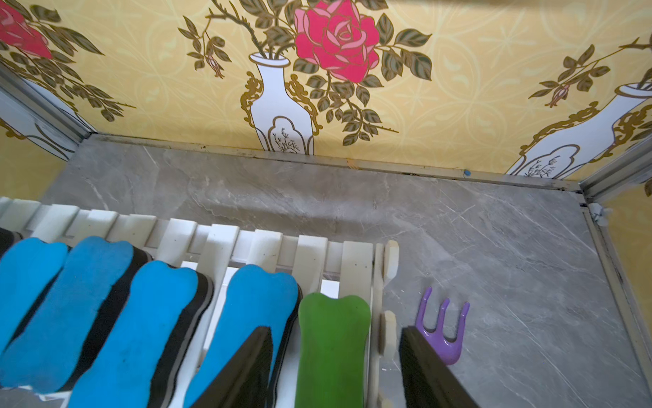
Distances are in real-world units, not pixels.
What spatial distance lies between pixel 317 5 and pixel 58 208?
337 mm

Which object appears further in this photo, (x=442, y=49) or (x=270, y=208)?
(x=270, y=208)

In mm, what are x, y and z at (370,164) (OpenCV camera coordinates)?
(102, -84, 544)

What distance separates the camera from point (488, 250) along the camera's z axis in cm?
43.8

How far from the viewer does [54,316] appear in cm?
13.1

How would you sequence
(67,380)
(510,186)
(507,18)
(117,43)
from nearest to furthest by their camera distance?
(67,380), (507,18), (117,43), (510,186)

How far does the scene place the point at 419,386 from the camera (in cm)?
7.4

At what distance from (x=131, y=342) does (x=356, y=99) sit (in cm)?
41.5

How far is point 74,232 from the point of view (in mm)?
173

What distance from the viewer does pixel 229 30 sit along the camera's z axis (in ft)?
1.18

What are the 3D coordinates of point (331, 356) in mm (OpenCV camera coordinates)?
(3, 67, 113)

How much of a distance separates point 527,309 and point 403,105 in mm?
382

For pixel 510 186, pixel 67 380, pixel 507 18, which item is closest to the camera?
pixel 67 380

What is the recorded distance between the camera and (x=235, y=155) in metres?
0.56

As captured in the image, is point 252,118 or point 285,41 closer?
point 285,41

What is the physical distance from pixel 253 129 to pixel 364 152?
249 mm

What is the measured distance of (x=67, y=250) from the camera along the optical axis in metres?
0.15

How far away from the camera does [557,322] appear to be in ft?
1.26

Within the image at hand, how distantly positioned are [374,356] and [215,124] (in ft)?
1.77

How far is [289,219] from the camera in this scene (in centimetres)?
48.1

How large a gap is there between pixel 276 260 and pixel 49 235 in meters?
0.16

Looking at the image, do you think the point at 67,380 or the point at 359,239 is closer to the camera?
the point at 67,380

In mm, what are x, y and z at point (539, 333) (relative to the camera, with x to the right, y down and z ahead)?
(341, 193, 377)
